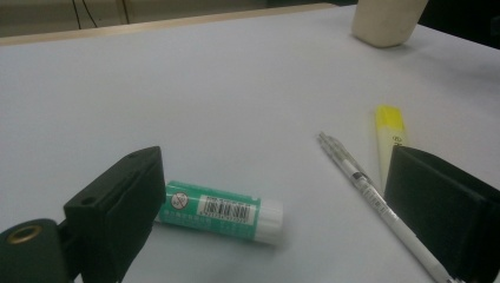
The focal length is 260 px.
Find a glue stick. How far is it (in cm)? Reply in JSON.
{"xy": [221, 211], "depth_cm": 14.5}
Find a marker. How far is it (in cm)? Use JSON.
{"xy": [390, 132], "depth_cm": 23.1}
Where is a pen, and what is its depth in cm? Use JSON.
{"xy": [367, 190], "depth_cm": 18.6}
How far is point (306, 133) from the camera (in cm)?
24.2
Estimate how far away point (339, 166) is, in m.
0.213
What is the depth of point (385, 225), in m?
0.175
